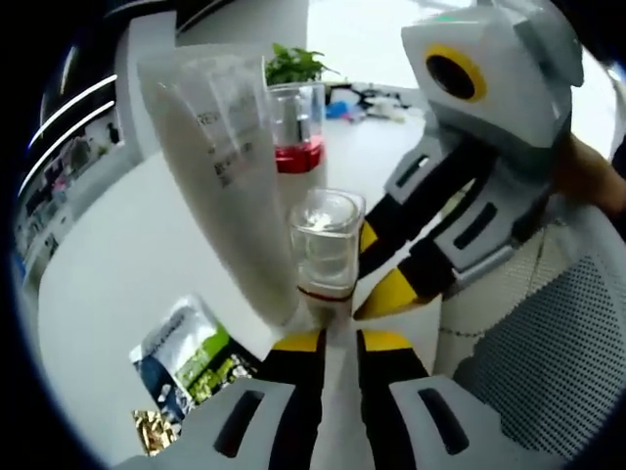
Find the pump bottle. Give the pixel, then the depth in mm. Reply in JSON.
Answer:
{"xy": [296, 126], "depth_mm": 96}

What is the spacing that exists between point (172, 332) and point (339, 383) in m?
0.16

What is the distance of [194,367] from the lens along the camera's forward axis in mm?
122

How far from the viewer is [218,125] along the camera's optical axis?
5.1 cm

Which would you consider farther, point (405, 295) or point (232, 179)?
point (405, 295)

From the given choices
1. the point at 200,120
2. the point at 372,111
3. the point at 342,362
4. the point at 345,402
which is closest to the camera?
the point at 200,120

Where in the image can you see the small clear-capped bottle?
[326, 250]

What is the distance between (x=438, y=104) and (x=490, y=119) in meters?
0.03

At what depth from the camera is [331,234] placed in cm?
7.4

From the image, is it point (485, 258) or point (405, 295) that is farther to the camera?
point (405, 295)

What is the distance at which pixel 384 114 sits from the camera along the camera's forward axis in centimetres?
79.2

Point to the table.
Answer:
[108,264]

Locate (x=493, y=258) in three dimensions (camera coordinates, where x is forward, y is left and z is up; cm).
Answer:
(6.8, -6.6, -0.7)

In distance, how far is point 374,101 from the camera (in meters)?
0.83

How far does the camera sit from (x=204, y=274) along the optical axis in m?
0.20

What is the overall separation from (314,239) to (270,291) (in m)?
0.05

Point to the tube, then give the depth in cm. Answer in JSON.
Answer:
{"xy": [231, 166], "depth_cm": 6.1}

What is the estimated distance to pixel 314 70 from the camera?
656mm

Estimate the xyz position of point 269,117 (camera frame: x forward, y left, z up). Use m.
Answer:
(0.075, 0.028, 0.053)

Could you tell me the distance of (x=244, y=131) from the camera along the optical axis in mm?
63

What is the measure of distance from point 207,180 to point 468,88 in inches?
3.75
